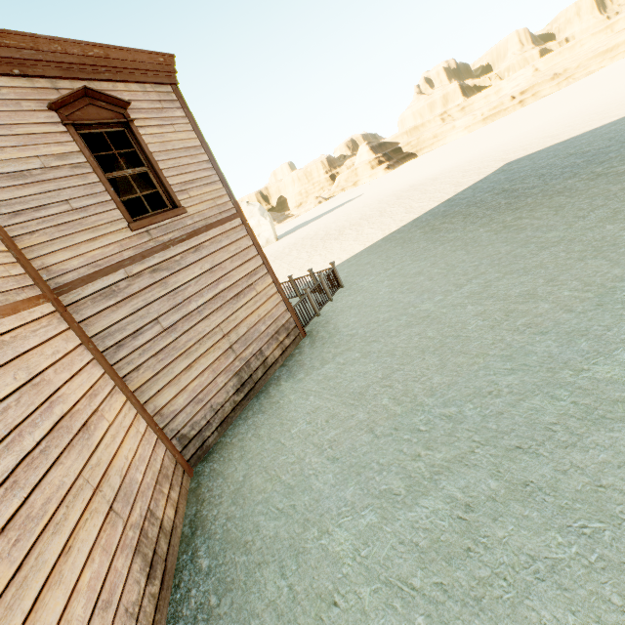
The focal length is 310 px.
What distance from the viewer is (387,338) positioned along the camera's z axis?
6.75 m

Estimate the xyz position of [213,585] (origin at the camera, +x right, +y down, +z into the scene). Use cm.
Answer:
(-113, 311, 356)

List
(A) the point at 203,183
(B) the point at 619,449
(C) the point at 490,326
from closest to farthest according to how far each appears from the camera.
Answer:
(B) the point at 619,449, (C) the point at 490,326, (A) the point at 203,183

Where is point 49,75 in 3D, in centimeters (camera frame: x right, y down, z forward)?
(-409, -368, 485)

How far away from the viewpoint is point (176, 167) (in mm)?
6473

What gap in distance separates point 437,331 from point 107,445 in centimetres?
565

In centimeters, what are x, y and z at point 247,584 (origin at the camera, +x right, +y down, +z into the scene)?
(-71, 296, 340)

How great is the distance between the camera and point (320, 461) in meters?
4.49

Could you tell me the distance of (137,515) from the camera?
12.6 ft

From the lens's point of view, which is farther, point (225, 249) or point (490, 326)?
point (225, 249)

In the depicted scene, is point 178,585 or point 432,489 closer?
point 432,489

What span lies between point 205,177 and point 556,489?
7808mm

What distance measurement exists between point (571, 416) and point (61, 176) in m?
7.61

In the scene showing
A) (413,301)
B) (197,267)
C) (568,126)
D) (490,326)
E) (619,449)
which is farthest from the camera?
(568,126)

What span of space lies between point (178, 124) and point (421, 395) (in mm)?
7231

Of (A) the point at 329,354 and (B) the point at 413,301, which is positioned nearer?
(A) the point at 329,354

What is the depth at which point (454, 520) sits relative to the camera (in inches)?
120

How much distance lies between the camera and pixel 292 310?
8.59 metres

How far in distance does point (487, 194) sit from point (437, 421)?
1349 cm

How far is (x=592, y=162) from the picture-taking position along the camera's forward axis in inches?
451

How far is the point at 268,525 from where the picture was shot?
155 inches

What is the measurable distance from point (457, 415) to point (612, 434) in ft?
4.91

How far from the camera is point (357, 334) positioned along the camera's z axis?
7.52m
